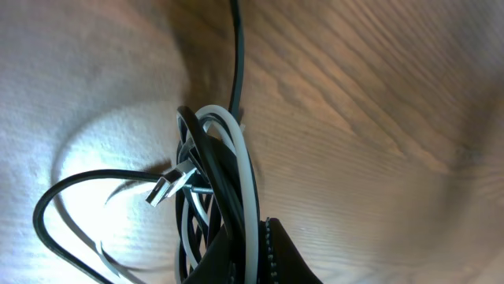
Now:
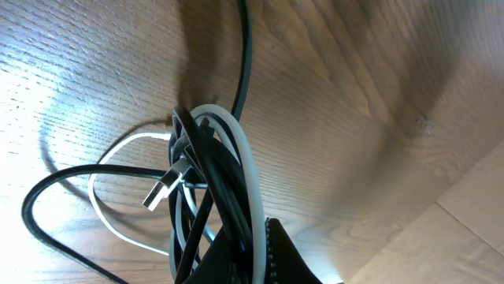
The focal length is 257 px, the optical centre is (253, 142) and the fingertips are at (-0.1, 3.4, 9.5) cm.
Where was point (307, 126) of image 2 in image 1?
[338, 176]
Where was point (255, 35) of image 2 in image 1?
[275, 107]
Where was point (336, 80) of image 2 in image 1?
[358, 128]
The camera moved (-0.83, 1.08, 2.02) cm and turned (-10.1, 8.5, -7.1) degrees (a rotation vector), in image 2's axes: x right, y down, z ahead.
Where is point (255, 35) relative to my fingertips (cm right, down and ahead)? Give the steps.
Same point in image 1: (275, 107)
Lens distortion: small
Without the rotation = (275, 107) rotated by (10.1, -8.5, 7.1) degrees = (244, 60)
Parallax in y = 60 − 35 = 25 px
Pixels from centre = 60 − 142 = -82 px
Depth = (focal length × move down − pixels from centre × move ahead) ÷ parallax = (257 × 1.08 − (-82) × 2.02) ÷ 25 = (277.56 − (-165.64)) ÷ 25 = 443.2 ÷ 25 = 17.7 cm
Right of the camera = (x − centre x) × depth ÷ focal length = (255 − 253) × 17.7 ÷ 257 = 0.1 cm
Down from the camera = (y − centre y) × depth ÷ focal length = (35 − 142) × 17.7 ÷ 257 = -7.4 cm
From the fingertips = (right, down, depth) − fingertips = (0.1, -7.4, 17.7) − (-0.1, 3.4, 9.5) = (0.2, -10.8, 8.2) cm
Would closing now pinch that exact spot? no
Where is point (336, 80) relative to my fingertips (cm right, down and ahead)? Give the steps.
Same point in image 1: (358, 128)
Lens distortion: small
Without the rotation = (358, 128) rotated by (10.1, -8.5, 7.1) degrees = (321, 94)
Parallax in x = 321 − 336 = -15 px
Pixels from centre = 321 − 253 = 68 px
Depth = (focal length × move right − pixels from centre × move ahead) ÷ parallax = (257 × (-0.83) − 68 × 2.02) ÷ (-15) = (-213.31 − 137.36) ÷ (-15) = -350.67 ÷ (-15) = 23.4 cm
Right of the camera = (x − centre x) × depth ÷ focal length = (336 − 253) × 23.4 ÷ 257 = 7.6 cm
Down from the camera = (y − centre y) × depth ÷ focal length = (80 − 142) × 23.4 ÷ 257 = -5.6 cm
From the fingertips = (right, down, depth) − fingertips = (7.6, -5.6, 23.4) − (-0.1, 3.4, 9.5) = (7.7, -9.0, 13.9) cm
Would closing now pinch that exact spot? no
